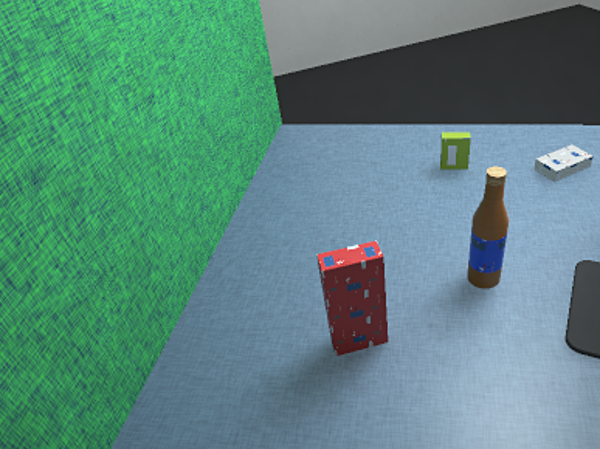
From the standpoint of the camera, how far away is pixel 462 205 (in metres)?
1.05

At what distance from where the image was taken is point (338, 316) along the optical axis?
74.3 centimetres

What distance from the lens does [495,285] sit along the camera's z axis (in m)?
0.86

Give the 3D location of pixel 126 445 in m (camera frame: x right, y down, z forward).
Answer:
(-0.241, 0.315, 0.744)

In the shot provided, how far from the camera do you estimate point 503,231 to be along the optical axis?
0.78 meters

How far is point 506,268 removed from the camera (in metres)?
0.89

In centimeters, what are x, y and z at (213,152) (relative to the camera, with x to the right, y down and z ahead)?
(-16.9, -14.4, 104.2)

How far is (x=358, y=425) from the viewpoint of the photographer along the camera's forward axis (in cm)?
70.0

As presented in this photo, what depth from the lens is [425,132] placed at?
4.351 ft

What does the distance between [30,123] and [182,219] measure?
35.4 cm

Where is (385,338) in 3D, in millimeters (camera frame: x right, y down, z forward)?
(140, 186, 794)

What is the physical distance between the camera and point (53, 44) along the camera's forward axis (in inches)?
24.78

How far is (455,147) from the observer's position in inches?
44.49
